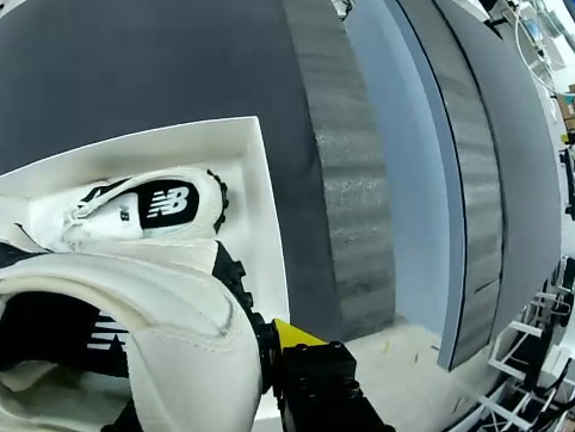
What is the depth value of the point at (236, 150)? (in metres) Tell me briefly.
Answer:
Roughly 0.309 m.
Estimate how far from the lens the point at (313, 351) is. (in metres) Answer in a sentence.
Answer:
The point at (313, 351) sits about 0.086 m away.
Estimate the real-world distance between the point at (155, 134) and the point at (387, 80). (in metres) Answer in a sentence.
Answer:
I get 0.604 m.
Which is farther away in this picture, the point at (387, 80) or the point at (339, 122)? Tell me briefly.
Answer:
Probably the point at (387, 80).
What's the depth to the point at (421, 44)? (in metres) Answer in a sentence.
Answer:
Its depth is about 0.485 m.
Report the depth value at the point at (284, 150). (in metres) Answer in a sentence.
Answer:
The point at (284, 150) sits about 0.362 m away.
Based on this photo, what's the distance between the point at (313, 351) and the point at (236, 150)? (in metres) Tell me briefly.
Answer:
Looks like 0.271 m.
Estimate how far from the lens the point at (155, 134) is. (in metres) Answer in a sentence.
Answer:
It's about 0.194 m away.
